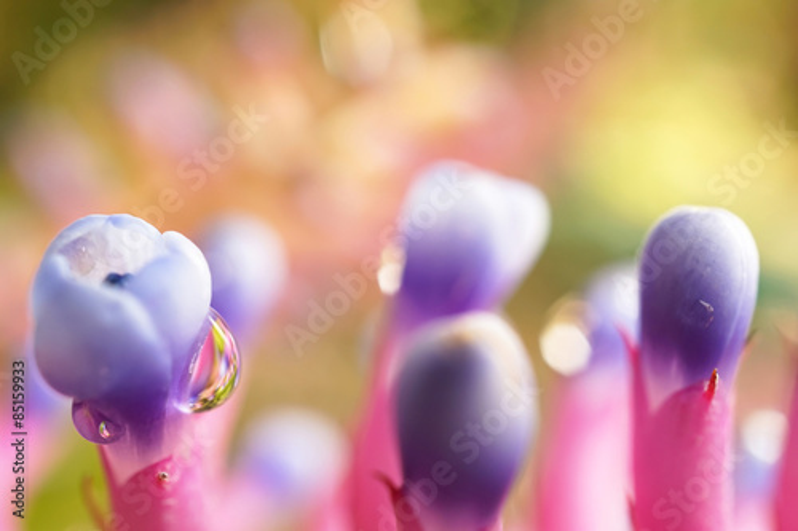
range the blue-purple flower tip seen at (463, 420) to the clear water bead seen at (211, 370):
8 mm.
